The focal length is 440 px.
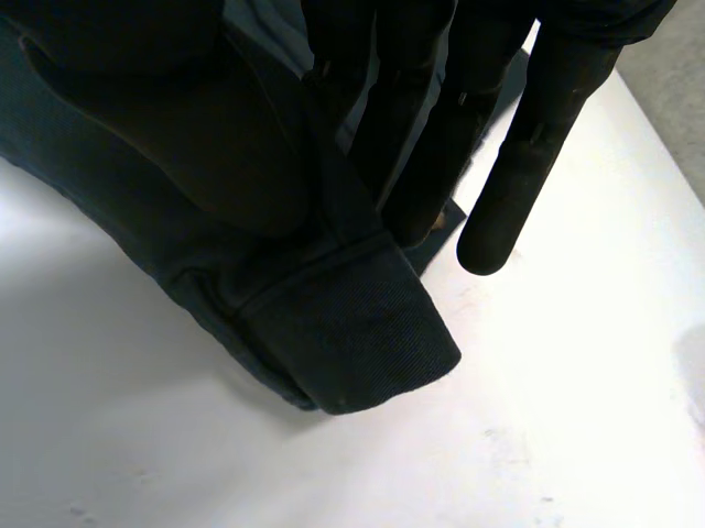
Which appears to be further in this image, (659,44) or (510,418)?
(659,44)

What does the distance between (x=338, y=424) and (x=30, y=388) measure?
3.82 inches

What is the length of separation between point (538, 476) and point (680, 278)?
323mm

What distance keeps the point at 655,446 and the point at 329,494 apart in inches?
9.46

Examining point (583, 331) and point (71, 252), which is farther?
point (583, 331)

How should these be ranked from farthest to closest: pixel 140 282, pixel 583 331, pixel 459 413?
pixel 583 331 → pixel 459 413 → pixel 140 282

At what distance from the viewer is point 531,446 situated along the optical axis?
0.692 ft

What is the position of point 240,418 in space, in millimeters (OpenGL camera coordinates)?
(-36, -52, -142)

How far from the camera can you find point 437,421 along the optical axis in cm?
18.5

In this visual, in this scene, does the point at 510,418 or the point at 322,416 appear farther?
the point at 510,418

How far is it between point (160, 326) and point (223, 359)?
0.02 meters

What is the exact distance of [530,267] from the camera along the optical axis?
274 mm

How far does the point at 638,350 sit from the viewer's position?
0.31 metres

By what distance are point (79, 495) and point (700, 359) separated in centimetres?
44.6

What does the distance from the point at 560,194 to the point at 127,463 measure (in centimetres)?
33.6

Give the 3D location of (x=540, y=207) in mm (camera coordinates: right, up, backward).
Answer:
(139, 39, -313)

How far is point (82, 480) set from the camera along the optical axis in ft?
0.37

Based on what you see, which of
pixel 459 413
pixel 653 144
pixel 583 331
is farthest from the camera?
pixel 653 144

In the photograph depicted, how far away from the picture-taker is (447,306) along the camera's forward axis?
0.715ft

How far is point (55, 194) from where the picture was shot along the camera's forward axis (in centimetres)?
13.7

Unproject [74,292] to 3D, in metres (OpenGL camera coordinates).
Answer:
(-0.082, -0.009, -0.129)

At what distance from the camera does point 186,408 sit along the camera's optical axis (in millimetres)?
134

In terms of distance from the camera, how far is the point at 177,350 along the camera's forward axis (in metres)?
0.14
